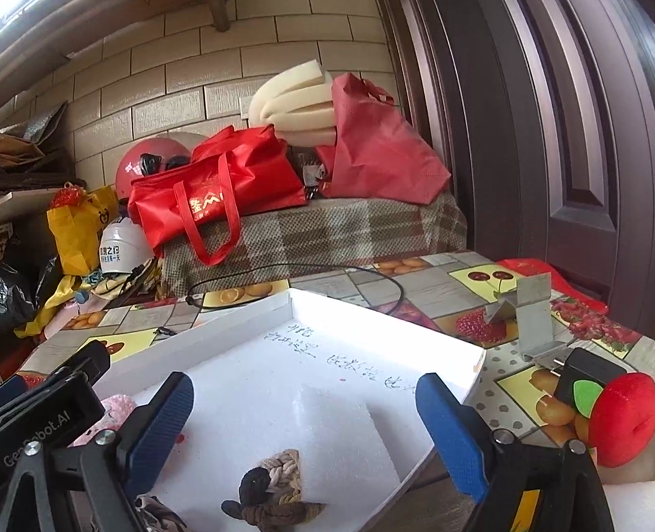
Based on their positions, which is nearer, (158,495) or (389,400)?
(158,495)

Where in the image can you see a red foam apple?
(625, 419)

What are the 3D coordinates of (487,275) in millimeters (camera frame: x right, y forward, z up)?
(269, 447, -11)

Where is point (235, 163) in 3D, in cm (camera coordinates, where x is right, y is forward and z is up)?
(-19.1, 57.9, 22.1)

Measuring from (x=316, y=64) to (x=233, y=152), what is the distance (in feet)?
0.981

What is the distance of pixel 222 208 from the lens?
1.862 feet

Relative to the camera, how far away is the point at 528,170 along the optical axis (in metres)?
0.632

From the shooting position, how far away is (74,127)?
714 millimetres

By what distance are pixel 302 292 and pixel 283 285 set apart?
0.166 metres

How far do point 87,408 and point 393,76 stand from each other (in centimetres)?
117.5

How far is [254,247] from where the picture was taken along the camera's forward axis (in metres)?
0.632

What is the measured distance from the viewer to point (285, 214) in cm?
63.1

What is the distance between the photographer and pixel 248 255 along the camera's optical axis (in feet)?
2.081

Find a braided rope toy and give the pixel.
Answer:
(274, 495)

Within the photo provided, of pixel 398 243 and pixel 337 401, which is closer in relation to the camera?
pixel 337 401

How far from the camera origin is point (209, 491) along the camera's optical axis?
136mm

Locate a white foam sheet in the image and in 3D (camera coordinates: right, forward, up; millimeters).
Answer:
[341, 433], at (10, 154, -98)

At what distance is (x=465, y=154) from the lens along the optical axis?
26.00 inches

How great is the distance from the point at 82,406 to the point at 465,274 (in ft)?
1.671

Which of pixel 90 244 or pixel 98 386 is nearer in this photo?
pixel 98 386
